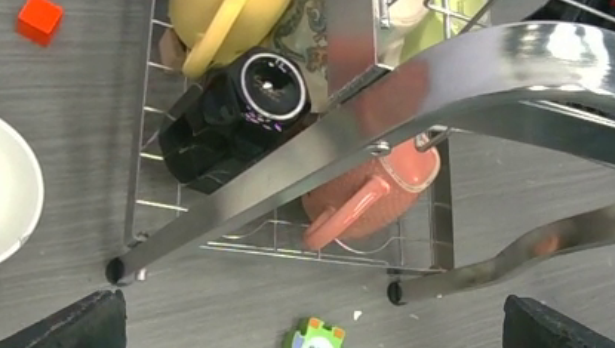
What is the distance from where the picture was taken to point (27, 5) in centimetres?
50.8

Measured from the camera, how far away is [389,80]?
0.192 meters

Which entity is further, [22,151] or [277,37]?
[277,37]

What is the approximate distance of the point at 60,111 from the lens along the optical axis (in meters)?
0.519

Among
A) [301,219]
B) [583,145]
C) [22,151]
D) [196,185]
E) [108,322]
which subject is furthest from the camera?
[301,219]

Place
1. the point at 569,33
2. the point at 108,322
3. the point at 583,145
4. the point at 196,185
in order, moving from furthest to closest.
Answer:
the point at 196,185, the point at 583,145, the point at 569,33, the point at 108,322

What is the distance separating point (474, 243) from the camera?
2.226 feet

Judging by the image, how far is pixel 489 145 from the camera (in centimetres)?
72.9

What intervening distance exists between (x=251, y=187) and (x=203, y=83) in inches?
7.33

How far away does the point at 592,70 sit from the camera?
0.166m

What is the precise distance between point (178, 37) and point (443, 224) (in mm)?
284

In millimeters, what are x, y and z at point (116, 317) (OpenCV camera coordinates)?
(-42, 32, 141)

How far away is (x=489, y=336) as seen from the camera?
65.0 centimetres

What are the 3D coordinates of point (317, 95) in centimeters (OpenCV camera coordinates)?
(0.9, -6.4, 53.4)

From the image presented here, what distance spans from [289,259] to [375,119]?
38.9 cm

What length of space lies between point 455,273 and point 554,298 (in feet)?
0.806

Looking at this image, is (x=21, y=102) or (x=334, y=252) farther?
(x=334, y=252)

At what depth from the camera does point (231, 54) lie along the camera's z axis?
0.514 meters

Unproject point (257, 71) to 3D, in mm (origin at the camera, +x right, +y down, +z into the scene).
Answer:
(-32, -65, 422)

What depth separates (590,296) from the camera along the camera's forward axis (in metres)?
0.737

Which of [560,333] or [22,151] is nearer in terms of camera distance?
[560,333]

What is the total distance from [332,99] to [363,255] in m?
0.408

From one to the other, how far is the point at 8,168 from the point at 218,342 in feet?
0.696
